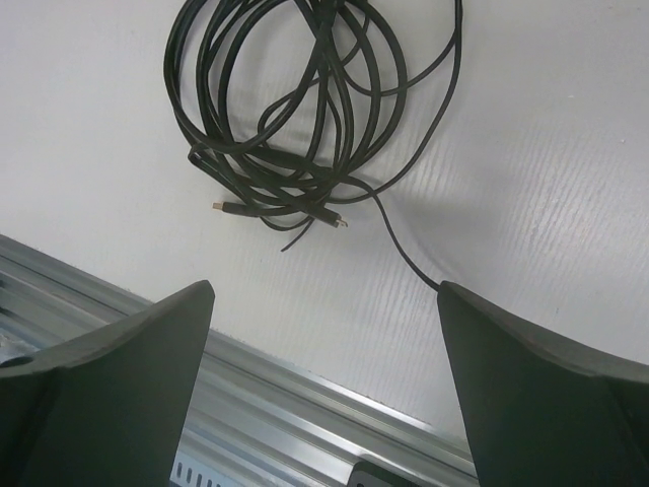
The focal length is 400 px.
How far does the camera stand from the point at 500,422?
0.319 ft

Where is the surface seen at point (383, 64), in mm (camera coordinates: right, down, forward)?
(35, -111, 252)

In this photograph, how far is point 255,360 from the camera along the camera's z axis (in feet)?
1.047

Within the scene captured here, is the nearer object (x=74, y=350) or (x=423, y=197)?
(x=74, y=350)

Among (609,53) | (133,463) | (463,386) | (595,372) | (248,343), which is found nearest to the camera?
(595,372)

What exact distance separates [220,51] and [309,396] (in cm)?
26.6

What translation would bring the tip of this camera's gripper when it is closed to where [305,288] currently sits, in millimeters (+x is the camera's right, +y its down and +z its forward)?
(-16, 18, 144)

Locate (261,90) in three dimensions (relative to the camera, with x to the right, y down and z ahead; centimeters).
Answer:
(-4.8, -10.6, 28.1)

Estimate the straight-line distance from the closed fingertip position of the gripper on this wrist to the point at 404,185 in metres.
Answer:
0.132

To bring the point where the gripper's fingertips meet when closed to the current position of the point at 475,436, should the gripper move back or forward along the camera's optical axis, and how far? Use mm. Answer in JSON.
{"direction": "back", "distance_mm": 35}

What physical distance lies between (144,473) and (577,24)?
280 millimetres

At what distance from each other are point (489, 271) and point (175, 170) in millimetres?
242

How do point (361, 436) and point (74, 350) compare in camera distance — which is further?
point (361, 436)

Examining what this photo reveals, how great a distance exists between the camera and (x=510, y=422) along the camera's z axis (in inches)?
3.62

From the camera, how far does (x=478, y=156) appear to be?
0.795 feet

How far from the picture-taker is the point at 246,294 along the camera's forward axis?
12.21 inches

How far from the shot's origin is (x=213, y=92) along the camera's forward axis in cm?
29.2

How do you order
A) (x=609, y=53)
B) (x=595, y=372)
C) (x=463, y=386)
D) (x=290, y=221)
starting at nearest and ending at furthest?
1. (x=595, y=372)
2. (x=463, y=386)
3. (x=609, y=53)
4. (x=290, y=221)

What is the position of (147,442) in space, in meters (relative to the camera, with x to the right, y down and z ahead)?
(-0.046, 0.051, 0.098)

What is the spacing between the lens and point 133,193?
32.9 centimetres

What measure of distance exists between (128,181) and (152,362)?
0.888ft

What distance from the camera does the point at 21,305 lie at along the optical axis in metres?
0.400

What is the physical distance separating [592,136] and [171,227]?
0.297 meters

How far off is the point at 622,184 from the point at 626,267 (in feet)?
0.156

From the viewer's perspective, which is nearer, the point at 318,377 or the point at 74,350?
the point at 74,350

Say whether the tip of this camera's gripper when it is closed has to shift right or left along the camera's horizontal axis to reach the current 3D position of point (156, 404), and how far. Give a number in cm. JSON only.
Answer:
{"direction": "left", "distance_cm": 4.4}

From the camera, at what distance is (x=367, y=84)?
0.843 feet
